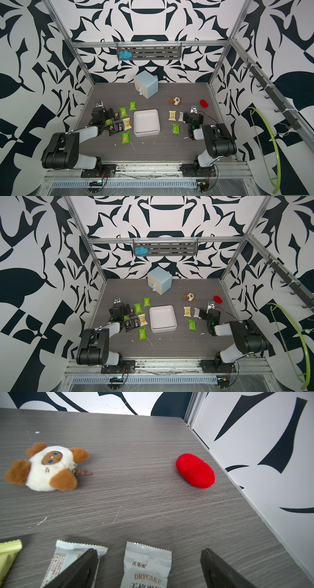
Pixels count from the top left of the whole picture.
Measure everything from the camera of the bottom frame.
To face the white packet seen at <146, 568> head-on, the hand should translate 0.7 centimetres to the left and 3.8 centimetres down.
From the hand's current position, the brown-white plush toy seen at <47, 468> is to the left.
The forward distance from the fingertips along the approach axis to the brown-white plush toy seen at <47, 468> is 7.9 centimetres.
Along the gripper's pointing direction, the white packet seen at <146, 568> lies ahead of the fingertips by 1.0 centimetres.
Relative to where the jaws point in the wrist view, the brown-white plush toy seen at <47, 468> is 4.7 centimetres up.
